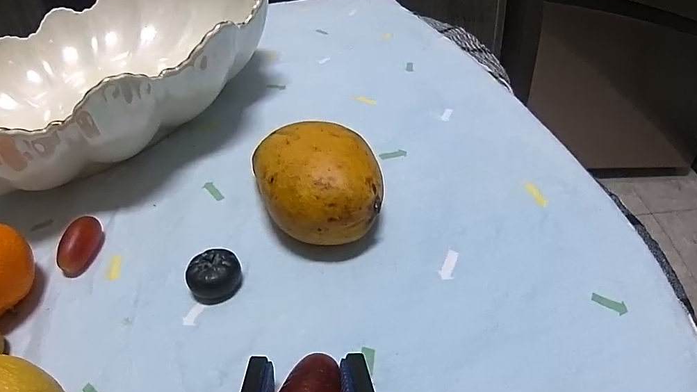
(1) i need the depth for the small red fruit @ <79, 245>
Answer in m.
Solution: 0.175 meters
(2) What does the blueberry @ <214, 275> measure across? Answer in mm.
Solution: 21 millimeters
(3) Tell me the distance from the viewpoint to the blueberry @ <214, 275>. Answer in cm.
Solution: 15.4 centimeters
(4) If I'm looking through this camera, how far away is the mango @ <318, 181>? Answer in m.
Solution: 0.150 meters
